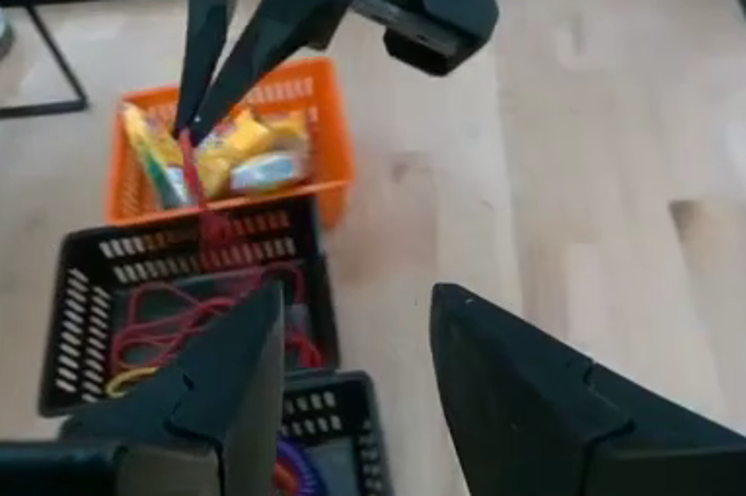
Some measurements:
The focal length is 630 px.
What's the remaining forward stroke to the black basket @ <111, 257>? 25.7 cm
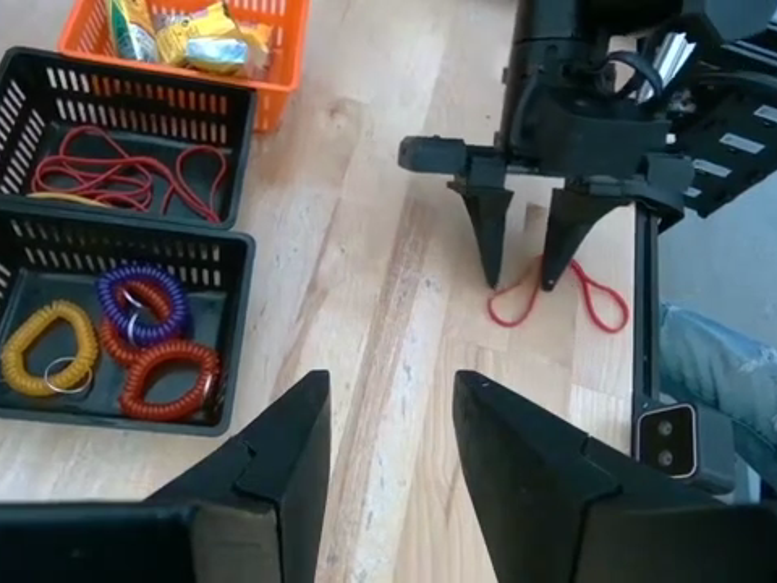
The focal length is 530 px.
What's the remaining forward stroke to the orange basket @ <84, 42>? 28.5 cm
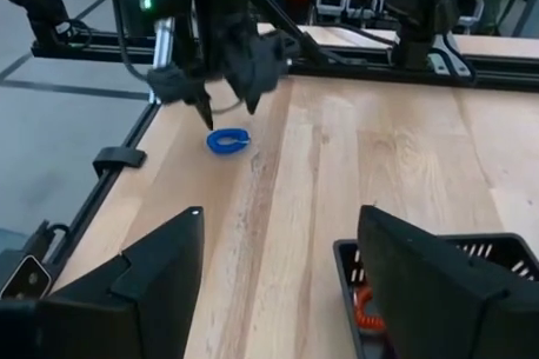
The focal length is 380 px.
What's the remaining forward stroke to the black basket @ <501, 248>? 17.0 cm
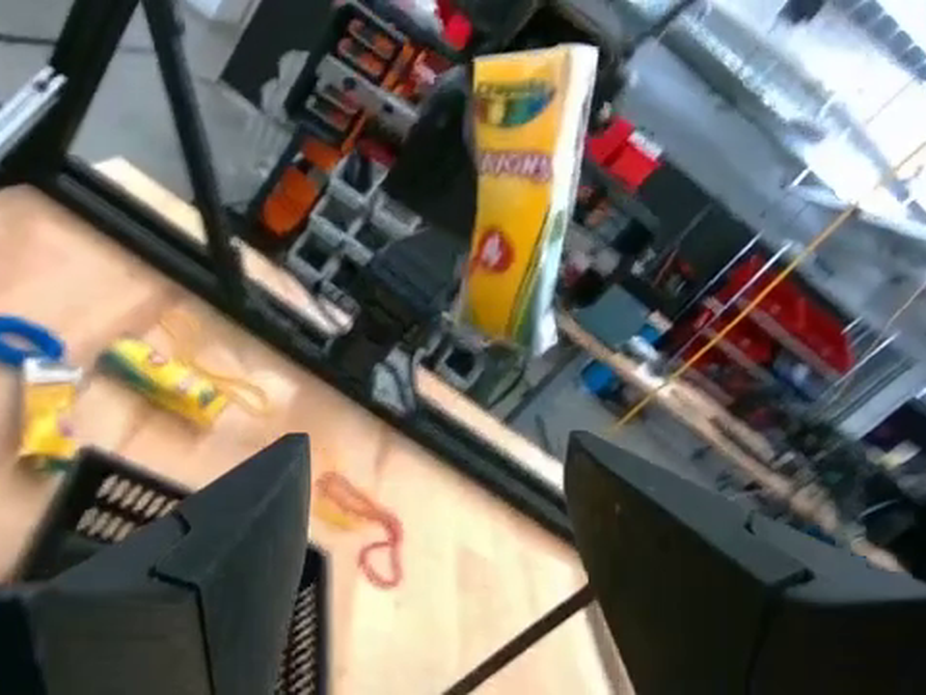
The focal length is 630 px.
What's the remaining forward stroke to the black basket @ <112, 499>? 19.0 cm
